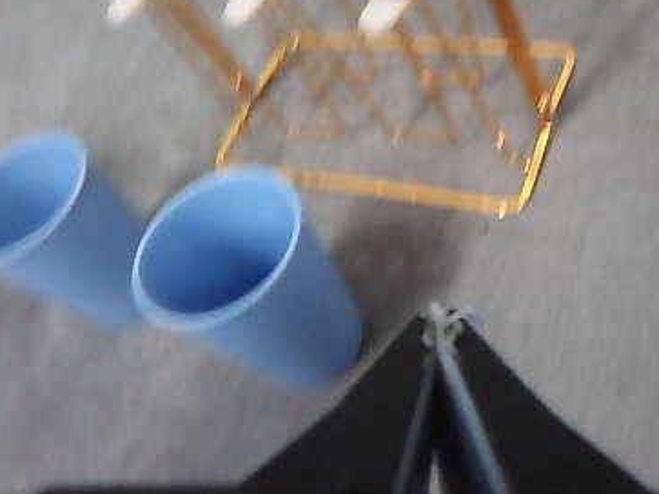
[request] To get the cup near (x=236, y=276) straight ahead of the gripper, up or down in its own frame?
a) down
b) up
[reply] a
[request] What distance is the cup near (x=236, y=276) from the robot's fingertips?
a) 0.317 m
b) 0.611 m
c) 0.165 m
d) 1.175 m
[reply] a
